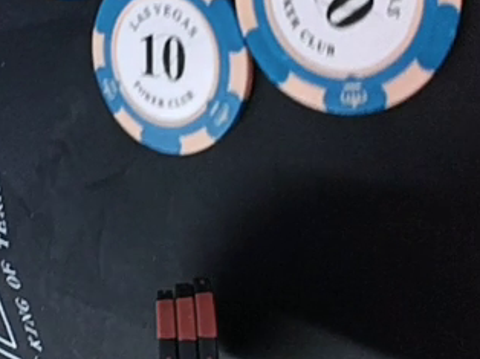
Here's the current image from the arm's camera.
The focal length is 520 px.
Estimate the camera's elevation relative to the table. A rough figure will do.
~0.08m
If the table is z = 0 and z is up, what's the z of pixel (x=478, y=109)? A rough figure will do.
~0.00m
